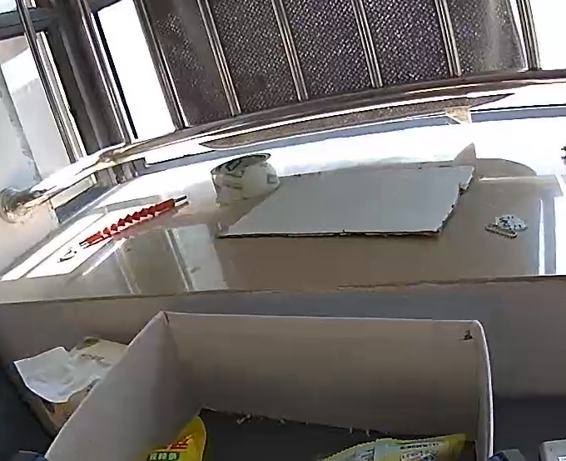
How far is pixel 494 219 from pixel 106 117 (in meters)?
0.891

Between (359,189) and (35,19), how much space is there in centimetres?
76.7

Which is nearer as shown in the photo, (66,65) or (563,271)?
(563,271)

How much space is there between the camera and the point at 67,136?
99.1cm

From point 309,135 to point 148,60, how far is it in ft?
1.136

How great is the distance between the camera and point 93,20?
90.7 cm

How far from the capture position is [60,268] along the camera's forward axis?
68.7 centimetres

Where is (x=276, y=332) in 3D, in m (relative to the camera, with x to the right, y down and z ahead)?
(-0.005, 0.082, 0.408)

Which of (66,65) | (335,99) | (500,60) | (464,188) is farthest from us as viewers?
(66,65)

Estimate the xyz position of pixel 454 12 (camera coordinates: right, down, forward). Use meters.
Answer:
(0.257, -0.338, 0.700)

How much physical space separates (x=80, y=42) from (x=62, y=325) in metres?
0.713

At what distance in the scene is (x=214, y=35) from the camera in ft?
2.791

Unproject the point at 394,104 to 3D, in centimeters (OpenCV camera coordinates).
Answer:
(17.5, -20.2, 78.3)

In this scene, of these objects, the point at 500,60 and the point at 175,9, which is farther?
the point at 175,9

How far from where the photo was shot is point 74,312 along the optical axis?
0.569 m

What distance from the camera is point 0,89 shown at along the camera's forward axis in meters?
0.826

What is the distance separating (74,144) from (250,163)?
481 mm

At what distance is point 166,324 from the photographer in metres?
0.459

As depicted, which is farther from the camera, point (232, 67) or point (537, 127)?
point (232, 67)

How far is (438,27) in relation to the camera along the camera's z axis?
0.720 metres

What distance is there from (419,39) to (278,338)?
0.551m

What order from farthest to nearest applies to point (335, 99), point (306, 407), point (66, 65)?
point (66, 65)
point (335, 99)
point (306, 407)

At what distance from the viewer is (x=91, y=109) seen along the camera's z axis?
1.083 metres
